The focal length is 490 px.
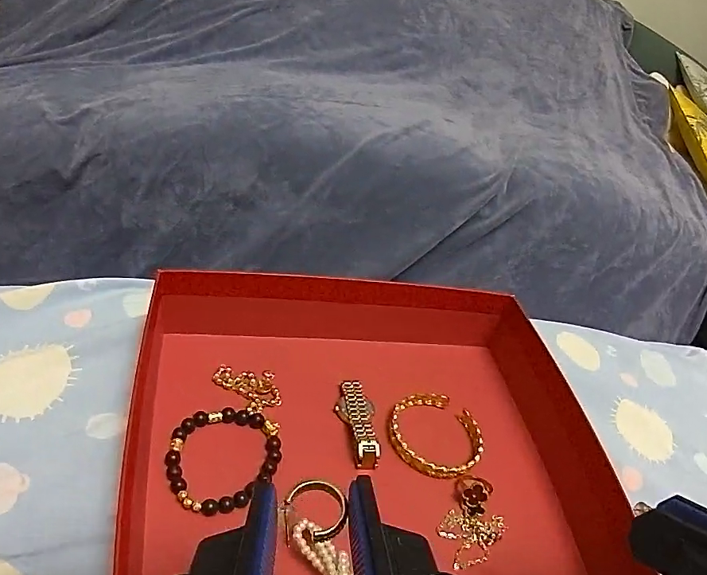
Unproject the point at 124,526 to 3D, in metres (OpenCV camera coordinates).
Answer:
(-0.086, 0.088, 0.155)

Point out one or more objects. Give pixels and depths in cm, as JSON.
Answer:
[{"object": "red box", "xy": [543, 364], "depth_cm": 29.5}]

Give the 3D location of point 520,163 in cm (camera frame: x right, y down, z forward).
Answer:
(30.2, -23.2, 84.5)

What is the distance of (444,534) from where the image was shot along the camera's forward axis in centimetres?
22.6

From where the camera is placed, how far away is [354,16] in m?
0.998

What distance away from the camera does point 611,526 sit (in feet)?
0.693

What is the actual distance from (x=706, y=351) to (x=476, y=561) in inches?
17.60

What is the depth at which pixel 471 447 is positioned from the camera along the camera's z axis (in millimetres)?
278

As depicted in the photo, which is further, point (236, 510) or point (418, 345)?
point (418, 345)

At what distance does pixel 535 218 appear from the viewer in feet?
2.736

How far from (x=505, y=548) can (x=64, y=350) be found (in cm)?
28.2

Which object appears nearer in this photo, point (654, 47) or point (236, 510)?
point (236, 510)

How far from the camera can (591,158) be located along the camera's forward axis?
3.142 ft

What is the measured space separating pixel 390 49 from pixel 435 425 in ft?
3.155

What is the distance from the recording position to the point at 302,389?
0.286 m

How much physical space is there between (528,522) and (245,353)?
0.197 metres

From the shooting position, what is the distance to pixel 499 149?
0.861m

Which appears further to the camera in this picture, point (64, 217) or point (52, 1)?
point (52, 1)
